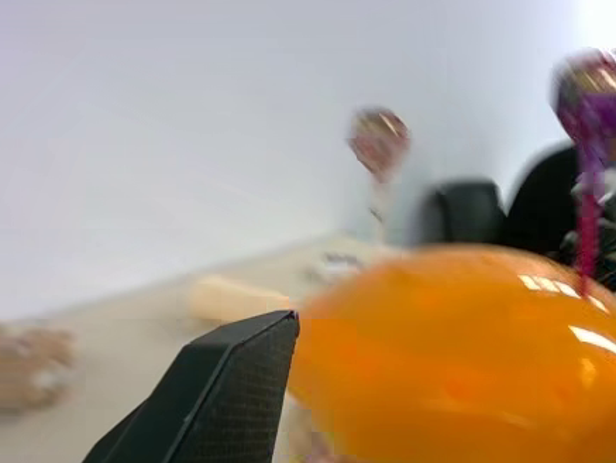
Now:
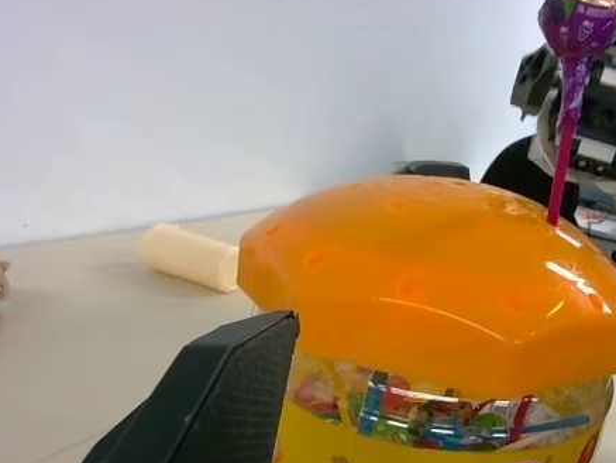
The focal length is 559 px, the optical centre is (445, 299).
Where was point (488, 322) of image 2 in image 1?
[533, 415]
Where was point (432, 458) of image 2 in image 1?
out of view
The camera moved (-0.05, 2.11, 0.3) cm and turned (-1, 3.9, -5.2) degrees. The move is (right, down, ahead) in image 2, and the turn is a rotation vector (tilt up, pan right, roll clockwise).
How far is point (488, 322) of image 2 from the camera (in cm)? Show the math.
In image 1: (533, 415)
Lens distortion: small
With the camera's turn undone = (533, 415) rotated by (1, -3.9, 5.2) degrees = (484, 410)
Shift in y = 410 - 322 = 88 px
Pixels from centre = 410 - 299 = 111 px
Depth = (focal length × move down - pixels from centre × move ahead) / shift = (559 × 2.11 - 111 × 0.3) / 88 = (1179.49 - 33.3) / 88 = 1146.19 / 88 = 13.0 cm
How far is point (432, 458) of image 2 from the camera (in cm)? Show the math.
In image 1: out of view, so can't triangulate
Estimated depth ≈ 13.6 cm
